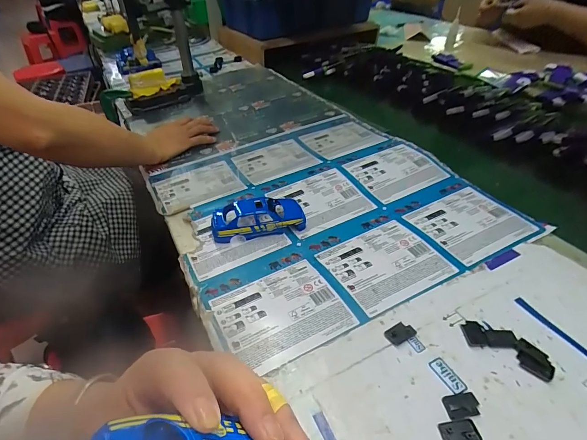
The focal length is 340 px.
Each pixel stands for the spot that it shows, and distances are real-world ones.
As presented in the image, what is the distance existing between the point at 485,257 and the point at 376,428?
0.842ft

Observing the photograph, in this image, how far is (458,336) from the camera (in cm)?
35.7

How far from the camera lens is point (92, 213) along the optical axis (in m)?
0.737

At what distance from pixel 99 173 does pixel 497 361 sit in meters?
0.930

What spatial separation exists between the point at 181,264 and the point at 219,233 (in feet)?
0.210

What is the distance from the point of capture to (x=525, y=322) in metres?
0.370

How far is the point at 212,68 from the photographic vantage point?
1.015 m

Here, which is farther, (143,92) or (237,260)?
(143,92)

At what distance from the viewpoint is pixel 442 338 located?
0.354 metres

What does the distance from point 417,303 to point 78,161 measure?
455mm

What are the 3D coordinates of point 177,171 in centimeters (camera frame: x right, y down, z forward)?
(-21.3, -9.0, 60.0)

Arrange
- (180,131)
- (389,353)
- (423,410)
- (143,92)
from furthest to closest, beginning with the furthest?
(143,92)
(180,131)
(389,353)
(423,410)

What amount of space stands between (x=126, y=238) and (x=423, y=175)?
0.675 metres

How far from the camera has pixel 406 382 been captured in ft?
1.061

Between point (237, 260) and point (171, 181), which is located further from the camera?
point (171, 181)

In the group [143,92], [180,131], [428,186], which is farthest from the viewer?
[143,92]

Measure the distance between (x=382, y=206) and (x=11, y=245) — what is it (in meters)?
0.630

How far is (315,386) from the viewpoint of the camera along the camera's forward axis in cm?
31.7

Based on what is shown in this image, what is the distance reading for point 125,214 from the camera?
2.661 ft

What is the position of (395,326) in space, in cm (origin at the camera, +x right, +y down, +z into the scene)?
(10.4, 11.0, 36.4)

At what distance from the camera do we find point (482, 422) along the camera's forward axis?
0.978 feet

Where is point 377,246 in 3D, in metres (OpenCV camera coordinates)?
(0.107, 0.035, 0.453)

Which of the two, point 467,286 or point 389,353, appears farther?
point 467,286
